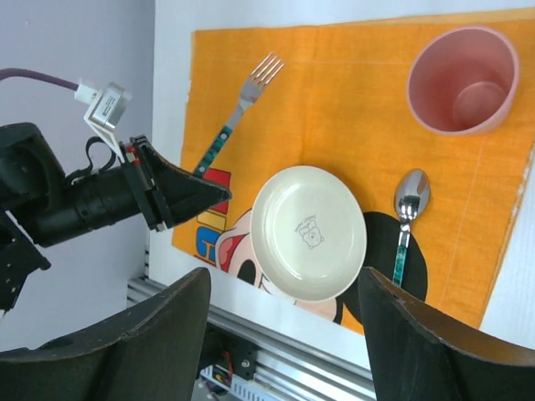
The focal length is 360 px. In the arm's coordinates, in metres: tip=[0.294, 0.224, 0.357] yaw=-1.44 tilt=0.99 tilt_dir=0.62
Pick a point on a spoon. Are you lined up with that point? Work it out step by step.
Spoon: at (413, 192)
Spot straight below the gripper: (450, 230)
Error right in the image ≈ -0.043 m
Error up in the image ≈ 0.046 m
Image right, in the arm's axes = (cos(yaw), sin(yaw)) = (cos(-1.44), sin(-1.44)) = (0.130, -0.991)
Image up, in the arm's axes = (-sin(yaw), cos(yaw)) = (0.991, 0.130)
Move = error right × image right + error up × image up = -0.043 × (0.130, -0.991) + 0.046 × (0.991, 0.130) = (0.040, 0.049) m
New position = tip + move = (0.294, 0.224) + (0.040, 0.049) = (0.334, 0.273) m
Distance to move = √(0.040² + 0.049²) = 0.063 m
Lined up (within 0.02 m)? 0.063 ≥ 0.02, so no
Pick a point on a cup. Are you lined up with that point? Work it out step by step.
Cup: at (462, 84)
Spot straight below the gripper: (450, 230)
Error right in the image ≈ 0.014 m
Error up in the image ≈ 0.165 m
Image right, in the arm's axes = (cos(yaw), sin(yaw)) = (cos(-1.44), sin(-1.44)) = (0.130, -0.991)
Image up, in the arm's axes = (-sin(yaw), cos(yaw)) = (0.991, 0.130)
Move = error right × image right + error up × image up = 0.014 × (0.130, -0.991) + 0.165 × (0.991, 0.130) = (0.165, 0.008) m
New position = tip + move = (0.294, 0.224) + (0.165, 0.008) = (0.459, 0.232) m
Distance to move = √(0.165² + 0.008²) = 0.165 m
Lined up (within 0.02 m)? 0.165 ≥ 0.02, so no
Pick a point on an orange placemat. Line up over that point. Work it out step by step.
Orange placemat: at (334, 114)
Spot straight below the gripper: (450, 230)
Error right in the image ≈ -0.154 m
Error up in the image ≈ 0.156 m
Image right, in the arm's axes = (cos(yaw), sin(yaw)) = (cos(-1.44), sin(-1.44)) = (0.130, -0.991)
Image up, in the arm's axes = (-sin(yaw), cos(yaw)) = (0.991, 0.130)
Move = error right × image right + error up × image up = -0.154 × (0.130, -0.991) + 0.156 × (0.991, 0.130) = (0.135, 0.173) m
New position = tip + move = (0.294, 0.224) + (0.135, 0.173) = (0.429, 0.397) m
Distance to move = √(0.135² + 0.173²) = 0.219 m
Lined up before moving (within 0.02 m)? 0.219 ≥ 0.02, so no
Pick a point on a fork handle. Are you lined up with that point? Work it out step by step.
Fork handle: at (197, 171)
Spot straight below the gripper: (450, 230)
Error right in the image ≈ -0.246 m
Error up in the image ≈ 0.069 m
Image right, in the arm's axes = (cos(yaw), sin(yaw)) = (cos(-1.44), sin(-1.44)) = (0.130, -0.991)
Image up, in the arm's axes = (-sin(yaw), cos(yaw)) = (0.991, 0.130)
Move = error right × image right + error up × image up = -0.246 × (0.130, -0.991) + 0.069 × (0.991, 0.130) = (0.036, 0.253) m
New position = tip + move = (0.294, 0.224) + (0.036, 0.253) = (0.330, 0.477) m
Distance to move = √(0.036² + 0.253²) = 0.256 m
Lined up (within 0.02 m)? 0.256 ≥ 0.02, so no
